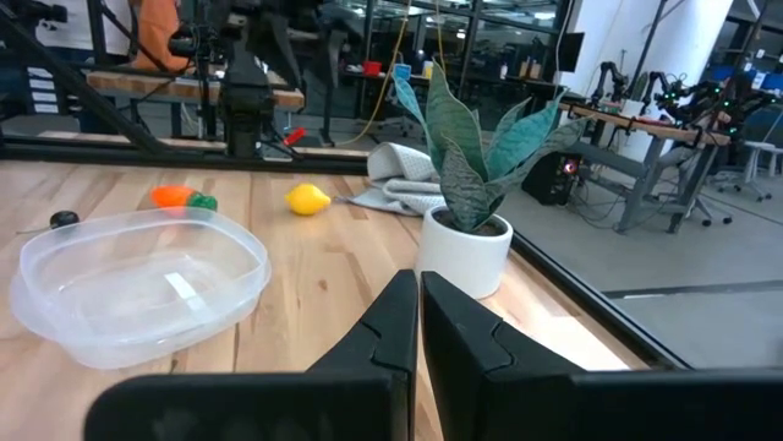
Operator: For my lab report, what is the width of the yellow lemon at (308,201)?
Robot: about 4.9 centimetres
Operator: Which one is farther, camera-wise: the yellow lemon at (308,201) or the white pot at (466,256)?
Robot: the yellow lemon
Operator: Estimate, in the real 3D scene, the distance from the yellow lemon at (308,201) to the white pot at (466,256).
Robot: about 24.6 centimetres
